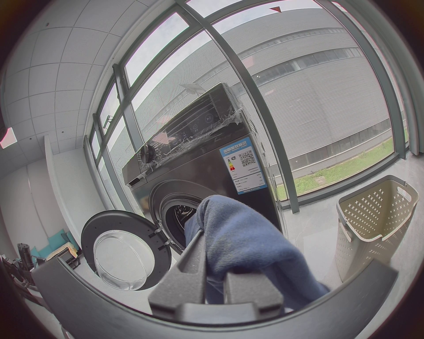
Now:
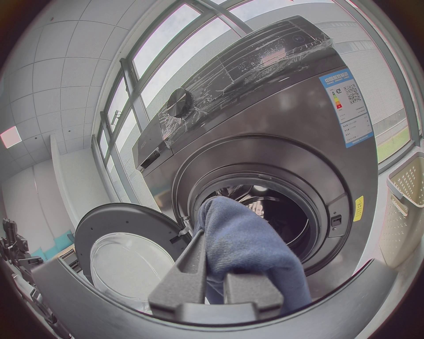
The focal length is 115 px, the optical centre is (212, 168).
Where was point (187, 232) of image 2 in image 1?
[160, 230]
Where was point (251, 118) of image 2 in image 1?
[182, 172]
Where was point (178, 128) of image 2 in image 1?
[148, 169]
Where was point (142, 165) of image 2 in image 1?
[129, 183]
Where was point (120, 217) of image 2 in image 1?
[115, 219]
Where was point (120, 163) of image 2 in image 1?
[110, 164]
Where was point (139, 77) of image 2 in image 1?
[130, 85]
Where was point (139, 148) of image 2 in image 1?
[127, 172]
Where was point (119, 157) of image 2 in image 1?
[110, 158]
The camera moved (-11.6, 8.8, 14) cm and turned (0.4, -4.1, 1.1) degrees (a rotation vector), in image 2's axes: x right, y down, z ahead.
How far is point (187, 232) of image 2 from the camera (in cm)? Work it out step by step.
Same point in image 1: (160, 230)
Lens distortion: too large to triangulate
Depth by eye ≈ 33.3 cm
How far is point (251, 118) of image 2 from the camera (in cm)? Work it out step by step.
Same point in image 1: (182, 172)
Lens distortion: too large to triangulate
Depth by eye ≈ 16.1 cm
